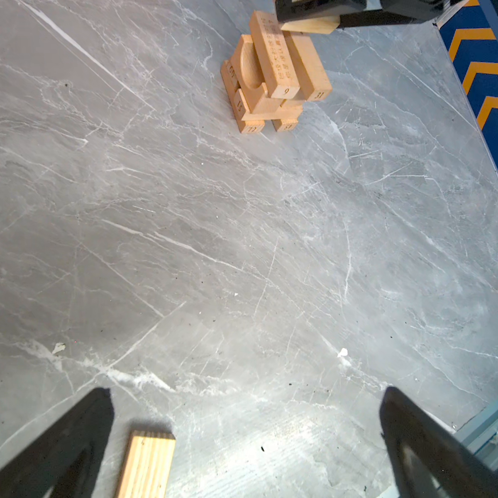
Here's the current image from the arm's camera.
How far left or right of the fingertips is the tower? (Unit: centimeters) Round it. Write numbers in words.

Three centimetres to the right.

How far left or right of the fingertips is the loose slab? (Unit: centimeters) Round it. Write numbers in words.

Six centimetres to the left.

Is the loose slab beyond where the jaws end up after a 2 centimetres advance along their pointing direction? (yes/no)

Yes.

